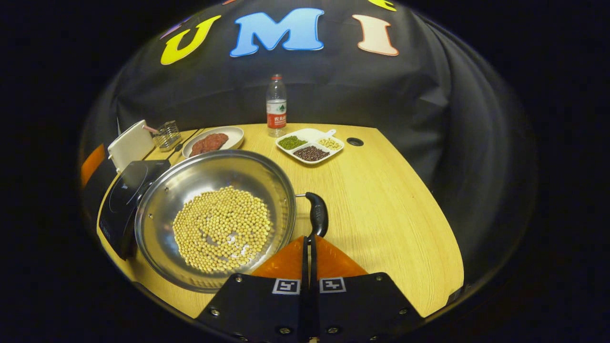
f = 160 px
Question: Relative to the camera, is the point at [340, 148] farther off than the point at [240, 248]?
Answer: Yes.

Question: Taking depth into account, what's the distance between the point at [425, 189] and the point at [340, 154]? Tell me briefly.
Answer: Roughly 0.258 m in a straight line.

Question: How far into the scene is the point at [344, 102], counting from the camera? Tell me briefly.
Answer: Roughly 0.513 m from the viewpoint.

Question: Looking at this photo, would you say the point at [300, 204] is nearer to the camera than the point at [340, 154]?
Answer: Yes.

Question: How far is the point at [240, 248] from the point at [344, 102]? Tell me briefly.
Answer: Estimated: 0.599 m.

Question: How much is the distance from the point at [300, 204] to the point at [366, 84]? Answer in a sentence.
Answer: They're about 0.537 m apart.

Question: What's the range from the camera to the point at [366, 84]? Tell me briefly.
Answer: About 0.446 m from the camera.

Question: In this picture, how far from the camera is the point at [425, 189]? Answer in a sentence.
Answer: Its depth is about 0.300 m.

